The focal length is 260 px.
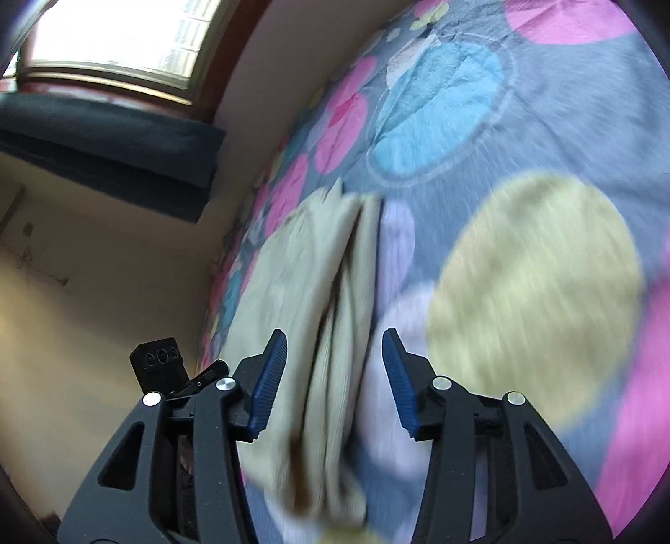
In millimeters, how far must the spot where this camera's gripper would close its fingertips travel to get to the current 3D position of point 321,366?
25

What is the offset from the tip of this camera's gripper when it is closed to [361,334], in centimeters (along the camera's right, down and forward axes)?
(1.4, -0.1, 1.3)

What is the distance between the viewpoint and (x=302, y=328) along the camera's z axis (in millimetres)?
154

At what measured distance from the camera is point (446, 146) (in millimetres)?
133

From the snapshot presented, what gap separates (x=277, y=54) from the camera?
36.5cm

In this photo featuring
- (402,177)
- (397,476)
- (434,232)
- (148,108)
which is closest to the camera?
(397,476)

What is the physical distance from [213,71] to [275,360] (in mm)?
607

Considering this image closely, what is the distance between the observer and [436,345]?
4.08 inches

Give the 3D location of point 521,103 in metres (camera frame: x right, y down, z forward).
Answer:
(0.100, -0.090, 0.088)

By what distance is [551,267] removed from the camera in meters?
0.07

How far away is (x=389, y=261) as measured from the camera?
148 millimetres

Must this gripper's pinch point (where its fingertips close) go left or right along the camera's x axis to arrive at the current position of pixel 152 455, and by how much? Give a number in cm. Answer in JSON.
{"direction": "left", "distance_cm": 4.8}

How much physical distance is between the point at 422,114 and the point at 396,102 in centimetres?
4.6

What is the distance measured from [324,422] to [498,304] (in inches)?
4.26

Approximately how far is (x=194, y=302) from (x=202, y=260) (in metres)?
0.25

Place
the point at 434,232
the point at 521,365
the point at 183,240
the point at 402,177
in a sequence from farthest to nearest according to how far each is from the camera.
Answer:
the point at 183,240 > the point at 402,177 > the point at 434,232 > the point at 521,365

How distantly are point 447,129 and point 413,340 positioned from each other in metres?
0.13

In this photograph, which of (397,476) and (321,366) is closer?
(397,476)

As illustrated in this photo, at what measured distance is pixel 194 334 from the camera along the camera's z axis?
119.4 centimetres

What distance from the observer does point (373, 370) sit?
0.433 feet

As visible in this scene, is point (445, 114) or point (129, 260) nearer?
point (445, 114)

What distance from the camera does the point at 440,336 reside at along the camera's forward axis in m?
0.10

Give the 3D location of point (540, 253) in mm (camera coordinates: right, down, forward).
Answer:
(76, -7, 73)

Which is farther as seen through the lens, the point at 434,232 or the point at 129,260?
the point at 129,260

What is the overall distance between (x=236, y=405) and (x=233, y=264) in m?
0.58

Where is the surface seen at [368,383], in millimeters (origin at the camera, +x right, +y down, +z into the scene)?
(18, 62, 132)

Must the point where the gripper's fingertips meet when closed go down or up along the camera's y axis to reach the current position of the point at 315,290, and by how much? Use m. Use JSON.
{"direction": "up", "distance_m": 0.025}
